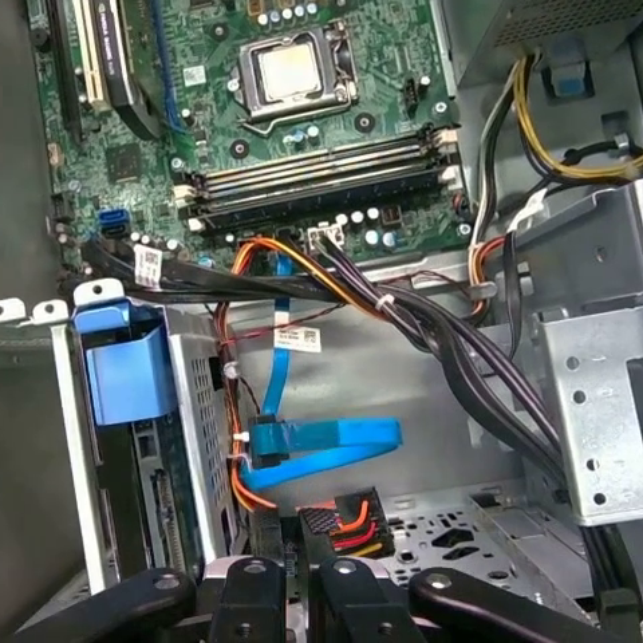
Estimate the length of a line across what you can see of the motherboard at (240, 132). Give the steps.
Actual span ~ 24.5 cm
Edge pixels: (46, 134), (453, 131)
Apparent span = sqrt((453 - 46)**2 + (134 - 131)**2) = 407 px
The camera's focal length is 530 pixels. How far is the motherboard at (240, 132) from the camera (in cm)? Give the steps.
Depth = focal length * actual span / apparent span = 530 * 24.5 / 407 = 31.9 cm
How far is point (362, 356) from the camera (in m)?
0.324
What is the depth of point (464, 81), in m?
0.307
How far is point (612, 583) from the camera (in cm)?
16.8
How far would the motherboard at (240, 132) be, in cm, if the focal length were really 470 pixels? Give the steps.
Depth = focal length * actual span / apparent span = 470 * 24.5 / 407 = 28.3 cm
